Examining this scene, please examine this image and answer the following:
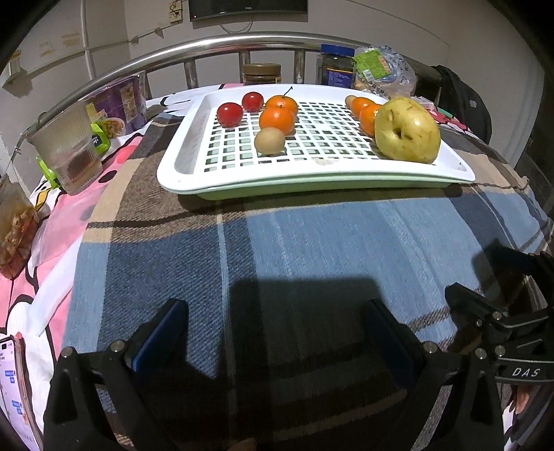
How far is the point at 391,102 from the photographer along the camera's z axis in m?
0.144

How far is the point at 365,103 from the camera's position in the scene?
0.734 ft

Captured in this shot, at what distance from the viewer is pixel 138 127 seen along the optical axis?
282mm

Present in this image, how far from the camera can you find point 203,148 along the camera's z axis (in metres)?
0.193

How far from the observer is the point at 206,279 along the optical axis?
121mm

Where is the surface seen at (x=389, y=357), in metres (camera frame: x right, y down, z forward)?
(0.051, 0.052, 0.073)

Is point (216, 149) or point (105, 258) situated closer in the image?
point (105, 258)

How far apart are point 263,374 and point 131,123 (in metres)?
0.393

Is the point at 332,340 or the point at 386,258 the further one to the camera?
the point at 386,258

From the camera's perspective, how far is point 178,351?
0.309ft

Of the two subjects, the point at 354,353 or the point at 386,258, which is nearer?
the point at 354,353

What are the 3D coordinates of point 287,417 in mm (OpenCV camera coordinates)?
(7, 85, 76)

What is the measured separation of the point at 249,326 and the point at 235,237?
61 millimetres

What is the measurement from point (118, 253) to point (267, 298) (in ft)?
0.371

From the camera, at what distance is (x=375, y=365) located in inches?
3.54

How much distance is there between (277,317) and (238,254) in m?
0.047

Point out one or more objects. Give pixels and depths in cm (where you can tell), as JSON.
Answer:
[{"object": "small brown kiwi", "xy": [269, 140], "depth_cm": 16.5}, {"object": "metal rail", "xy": [214, 43]}, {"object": "food container", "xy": [15, 232]}, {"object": "big yellow pear", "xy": [407, 130], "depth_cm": 13.6}, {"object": "glass cup", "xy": [65, 145]}, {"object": "purple box", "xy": [118, 107], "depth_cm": 22.1}]

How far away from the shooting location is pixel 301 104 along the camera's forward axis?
0.275 m
